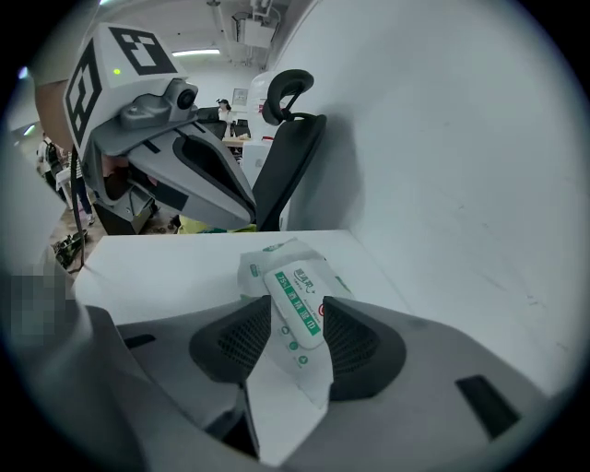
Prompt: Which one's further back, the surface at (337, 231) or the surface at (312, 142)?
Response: the surface at (337, 231)

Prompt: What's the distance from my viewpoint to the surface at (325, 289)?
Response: 16.6cm

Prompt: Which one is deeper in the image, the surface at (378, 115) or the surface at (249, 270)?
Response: the surface at (378, 115)

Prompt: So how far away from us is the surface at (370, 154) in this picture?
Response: 27.6cm

